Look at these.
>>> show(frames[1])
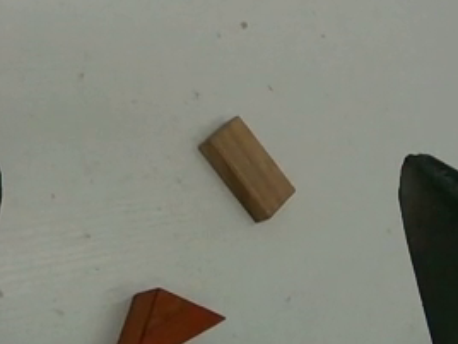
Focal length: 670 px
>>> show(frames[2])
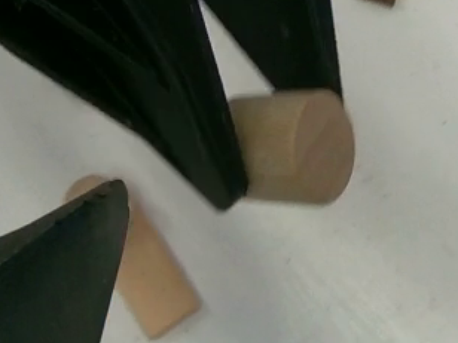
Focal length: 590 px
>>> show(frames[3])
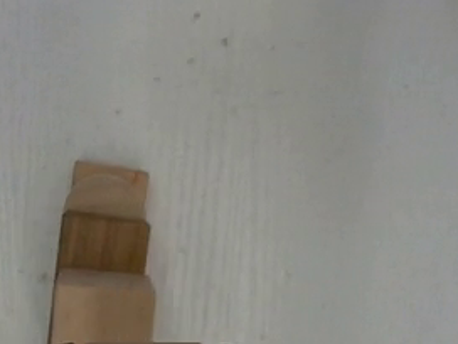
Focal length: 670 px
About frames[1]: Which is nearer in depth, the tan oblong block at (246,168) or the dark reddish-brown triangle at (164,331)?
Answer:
The dark reddish-brown triangle.
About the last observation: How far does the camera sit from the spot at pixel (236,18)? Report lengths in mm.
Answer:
282 millimeters.
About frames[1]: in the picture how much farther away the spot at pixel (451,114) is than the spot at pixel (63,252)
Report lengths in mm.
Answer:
199 millimeters.
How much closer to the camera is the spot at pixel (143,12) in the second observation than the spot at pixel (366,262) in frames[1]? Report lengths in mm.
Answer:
337 millimeters.
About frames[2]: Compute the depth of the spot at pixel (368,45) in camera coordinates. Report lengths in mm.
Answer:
377 millimeters.
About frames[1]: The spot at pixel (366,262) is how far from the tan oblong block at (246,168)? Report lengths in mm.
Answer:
113 millimeters.
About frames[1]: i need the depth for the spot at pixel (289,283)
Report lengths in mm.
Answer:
418 millimeters.
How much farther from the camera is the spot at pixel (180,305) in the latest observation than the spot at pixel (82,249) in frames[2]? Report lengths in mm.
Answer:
153 millimeters.
